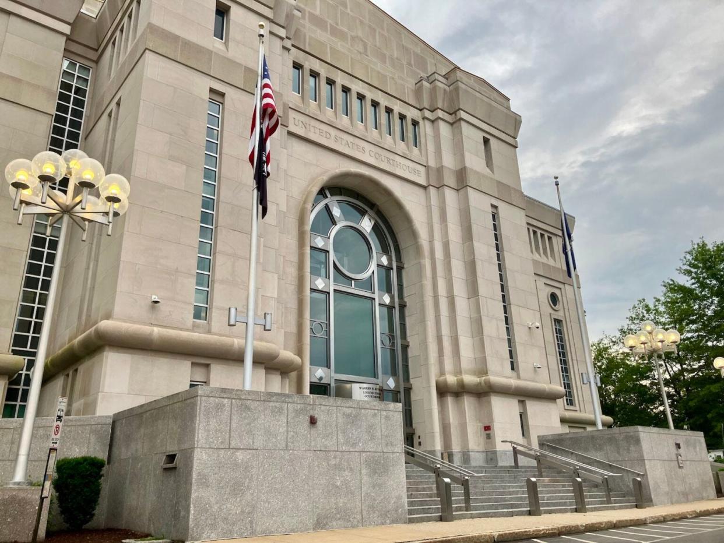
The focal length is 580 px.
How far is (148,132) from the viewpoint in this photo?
680 inches

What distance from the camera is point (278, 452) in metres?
10.6

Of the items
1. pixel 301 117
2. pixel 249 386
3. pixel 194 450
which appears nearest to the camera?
pixel 194 450

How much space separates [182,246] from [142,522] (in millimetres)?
8419

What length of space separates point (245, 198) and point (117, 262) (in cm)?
457

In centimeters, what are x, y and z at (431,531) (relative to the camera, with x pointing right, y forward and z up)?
(124, 1027, -462)

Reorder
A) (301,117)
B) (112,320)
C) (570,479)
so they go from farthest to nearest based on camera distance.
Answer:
(301,117) > (570,479) > (112,320)

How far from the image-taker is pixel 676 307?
34.0 m

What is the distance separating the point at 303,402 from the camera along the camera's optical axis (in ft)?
37.0

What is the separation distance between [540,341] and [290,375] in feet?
42.9

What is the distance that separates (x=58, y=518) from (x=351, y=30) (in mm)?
22953

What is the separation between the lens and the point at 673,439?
1908cm

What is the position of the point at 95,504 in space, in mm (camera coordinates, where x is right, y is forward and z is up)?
(-5068, 11023, -4446)

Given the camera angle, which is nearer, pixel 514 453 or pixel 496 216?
pixel 514 453

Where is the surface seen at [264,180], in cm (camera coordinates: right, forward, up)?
(-241, 1434, 225)

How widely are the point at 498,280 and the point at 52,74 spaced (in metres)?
19.4

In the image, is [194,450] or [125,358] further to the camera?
[125,358]

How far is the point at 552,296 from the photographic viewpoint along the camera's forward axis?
3653cm

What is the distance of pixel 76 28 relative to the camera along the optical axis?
21797 mm

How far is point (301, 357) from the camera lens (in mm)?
19797

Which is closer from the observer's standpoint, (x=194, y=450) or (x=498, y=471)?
(x=194, y=450)

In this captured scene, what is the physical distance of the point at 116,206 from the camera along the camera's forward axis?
12086 mm

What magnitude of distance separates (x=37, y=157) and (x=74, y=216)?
307 cm
